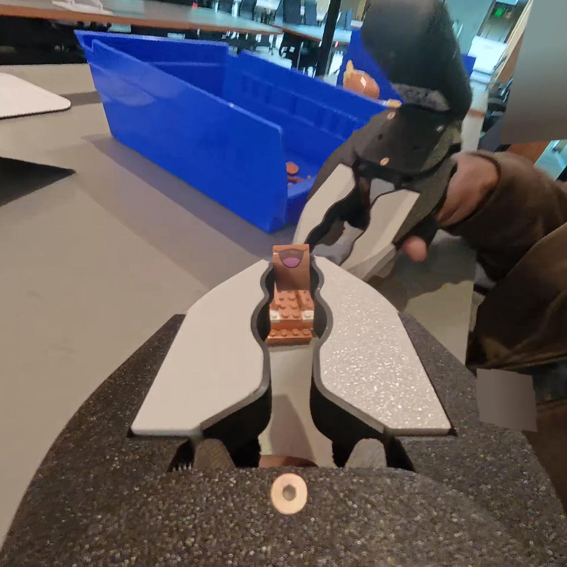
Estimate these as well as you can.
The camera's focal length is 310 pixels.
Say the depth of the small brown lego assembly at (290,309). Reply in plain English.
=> From where the picture was taken, the small brown lego assembly at (290,309) is about 21.9cm away.
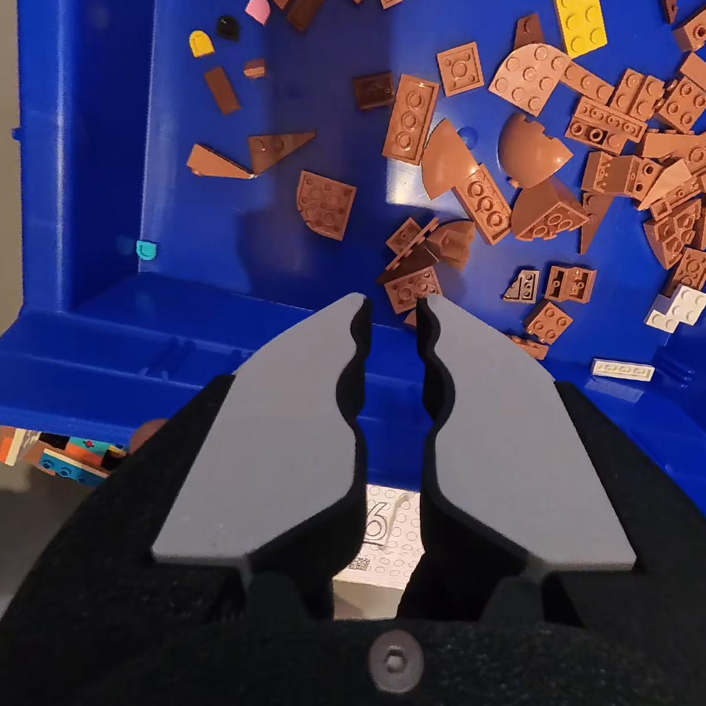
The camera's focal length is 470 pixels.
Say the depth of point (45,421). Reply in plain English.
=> From where the picture was taken, point (45,421) is about 14.2cm away.
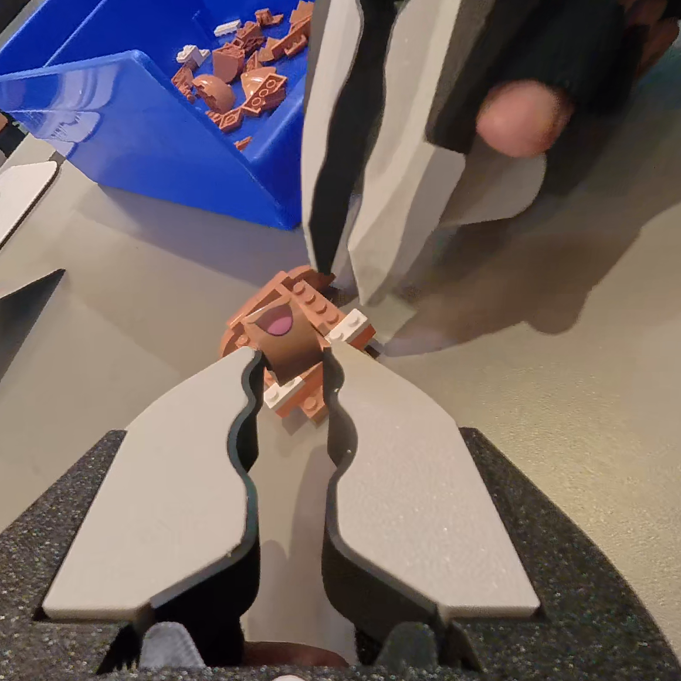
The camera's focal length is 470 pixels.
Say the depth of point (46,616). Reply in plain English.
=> From where the picture was taken, point (46,616) is about 5.5cm away.
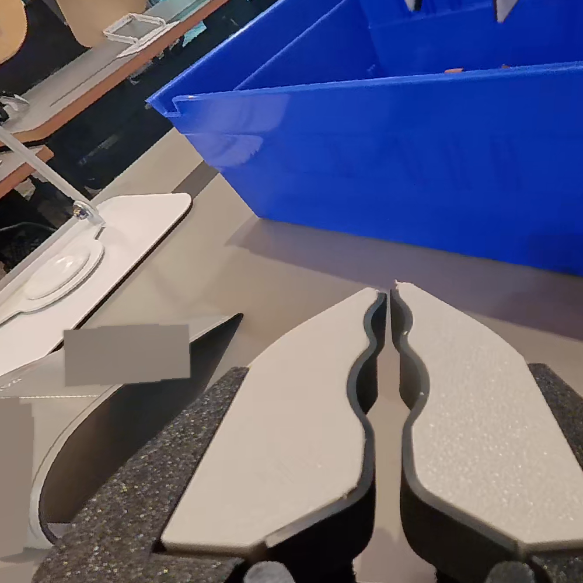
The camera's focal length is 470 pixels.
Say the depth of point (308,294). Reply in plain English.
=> From where the picture was taken, point (308,294) is about 28.6cm away.
